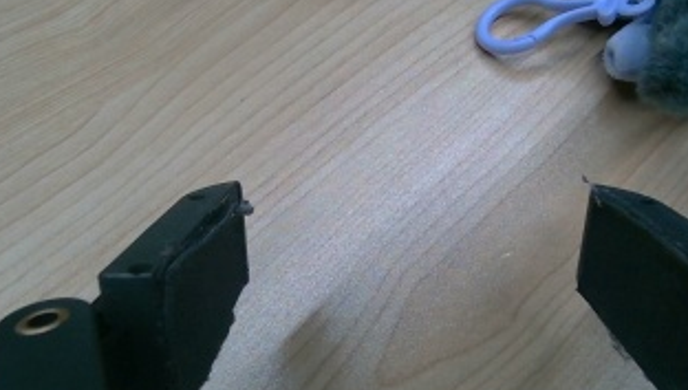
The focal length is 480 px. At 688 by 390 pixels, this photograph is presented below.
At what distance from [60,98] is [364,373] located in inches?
5.62

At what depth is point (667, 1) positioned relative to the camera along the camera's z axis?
117 mm

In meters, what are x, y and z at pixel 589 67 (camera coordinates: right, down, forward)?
(0.078, -0.041, 0.147)

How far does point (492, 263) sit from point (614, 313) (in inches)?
1.59

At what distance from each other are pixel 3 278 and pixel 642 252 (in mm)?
157

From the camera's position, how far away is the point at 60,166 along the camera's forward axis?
6.15 inches

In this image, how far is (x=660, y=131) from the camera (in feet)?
0.432

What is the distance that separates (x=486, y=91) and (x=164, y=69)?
112 millimetres

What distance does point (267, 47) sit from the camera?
0.172 meters

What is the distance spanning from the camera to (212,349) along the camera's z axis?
0.085 meters

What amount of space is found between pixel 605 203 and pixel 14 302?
0.147 meters

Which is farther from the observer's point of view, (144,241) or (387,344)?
(387,344)

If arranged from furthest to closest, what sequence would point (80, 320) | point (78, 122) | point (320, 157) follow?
1. point (78, 122)
2. point (320, 157)
3. point (80, 320)

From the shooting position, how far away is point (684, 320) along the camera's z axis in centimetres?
6.5

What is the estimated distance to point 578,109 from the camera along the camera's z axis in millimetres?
140

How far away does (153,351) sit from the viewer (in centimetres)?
7.1

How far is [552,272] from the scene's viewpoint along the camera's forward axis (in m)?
0.117

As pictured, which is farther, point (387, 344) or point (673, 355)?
point (387, 344)

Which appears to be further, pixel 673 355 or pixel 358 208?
pixel 358 208

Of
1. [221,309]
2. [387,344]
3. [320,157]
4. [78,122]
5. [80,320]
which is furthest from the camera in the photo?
[78,122]

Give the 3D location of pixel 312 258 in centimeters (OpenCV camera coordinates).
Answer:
(-0.8, 1.7, 12.8)

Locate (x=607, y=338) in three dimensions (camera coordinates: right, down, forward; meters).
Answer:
(0.061, 0.033, 0.107)

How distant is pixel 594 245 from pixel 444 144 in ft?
0.202
